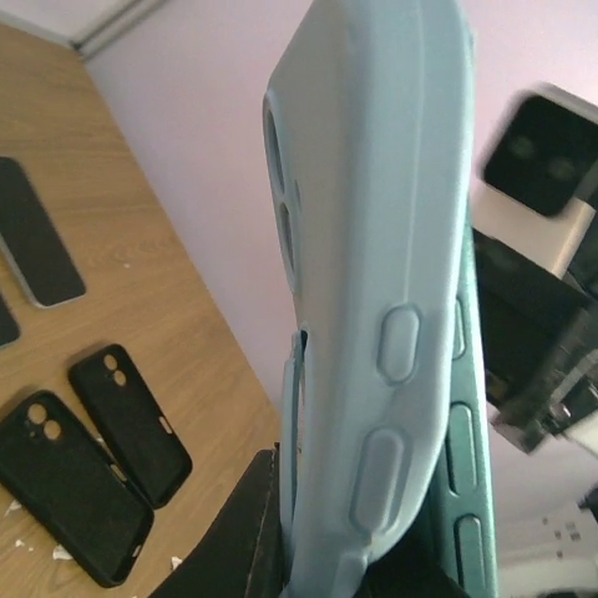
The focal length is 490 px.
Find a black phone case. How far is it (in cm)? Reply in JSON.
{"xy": [66, 480], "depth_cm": 36.4}
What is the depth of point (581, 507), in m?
0.466
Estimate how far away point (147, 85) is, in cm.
73.0
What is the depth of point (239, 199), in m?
0.747
